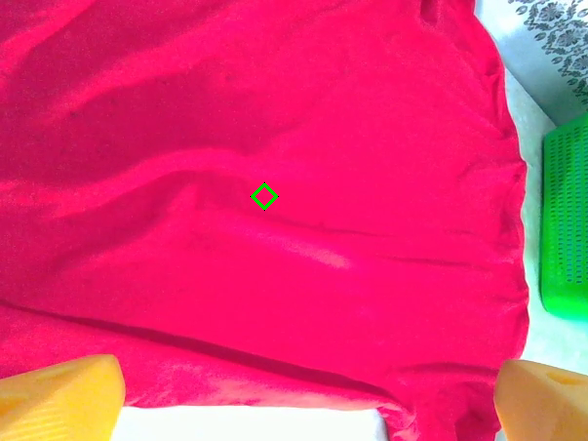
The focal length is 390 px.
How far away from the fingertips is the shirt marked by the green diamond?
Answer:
Approximately 8.1 in
